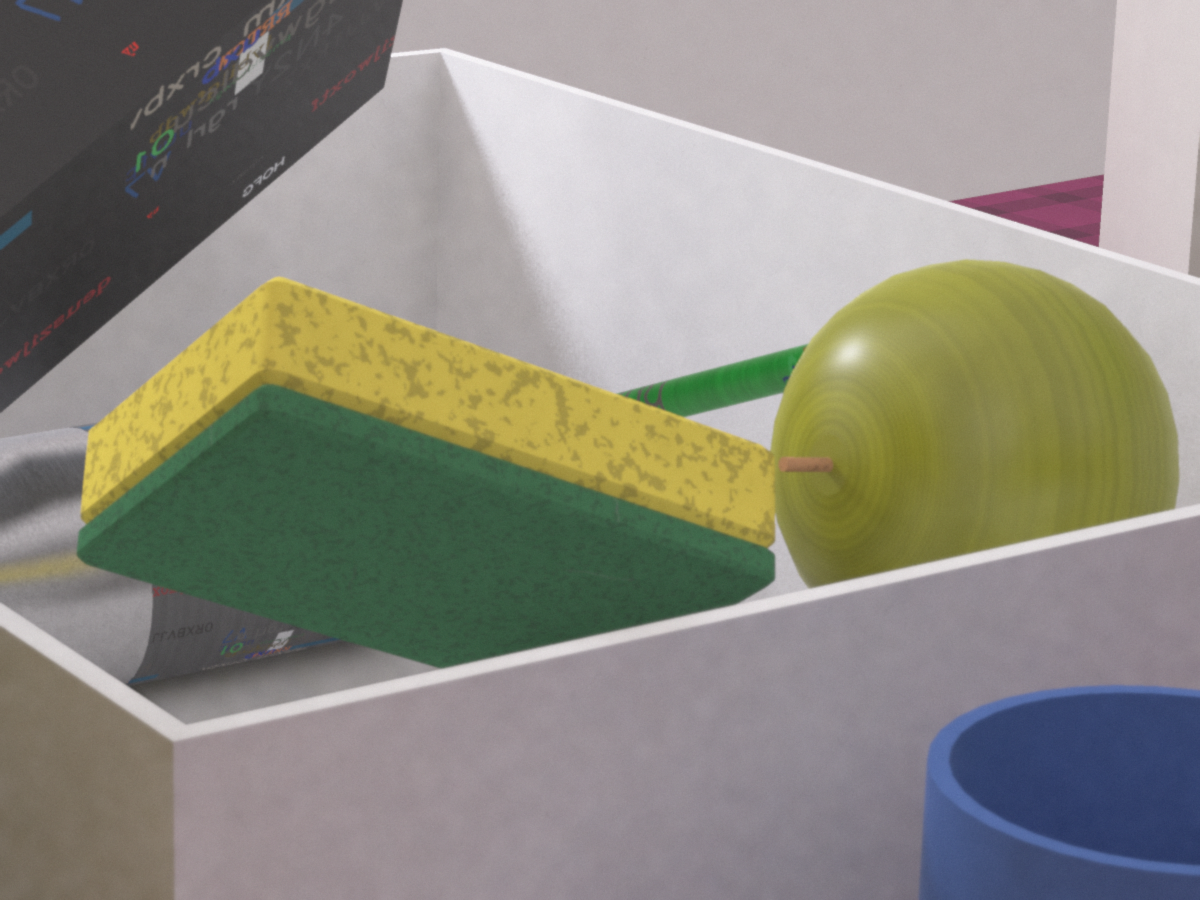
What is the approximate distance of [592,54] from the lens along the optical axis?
3.867 metres

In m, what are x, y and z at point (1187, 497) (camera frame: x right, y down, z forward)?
(0.122, 0.010, 0.710)

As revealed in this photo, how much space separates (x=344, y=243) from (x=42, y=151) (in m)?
0.243

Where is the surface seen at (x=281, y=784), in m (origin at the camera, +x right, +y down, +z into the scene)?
(-0.043, 0.045, 0.460)

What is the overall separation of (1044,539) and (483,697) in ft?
0.355

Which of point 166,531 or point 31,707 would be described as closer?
point 31,707

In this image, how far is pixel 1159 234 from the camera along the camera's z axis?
3.064ft

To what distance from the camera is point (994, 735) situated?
49.4 cm

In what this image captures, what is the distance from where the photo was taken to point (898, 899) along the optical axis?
53.5cm

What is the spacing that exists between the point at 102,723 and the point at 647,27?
11.233 ft

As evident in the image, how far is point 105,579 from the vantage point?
0.749 m

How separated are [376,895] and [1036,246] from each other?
0.309 m

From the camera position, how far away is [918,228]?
0.768 m

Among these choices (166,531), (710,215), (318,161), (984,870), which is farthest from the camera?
(318,161)

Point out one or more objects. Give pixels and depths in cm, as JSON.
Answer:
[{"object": "sponge", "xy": [417, 488], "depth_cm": 54.0}]

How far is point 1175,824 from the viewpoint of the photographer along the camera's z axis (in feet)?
1.665

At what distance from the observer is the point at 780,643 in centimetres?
50.6

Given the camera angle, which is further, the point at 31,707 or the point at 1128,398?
the point at 1128,398
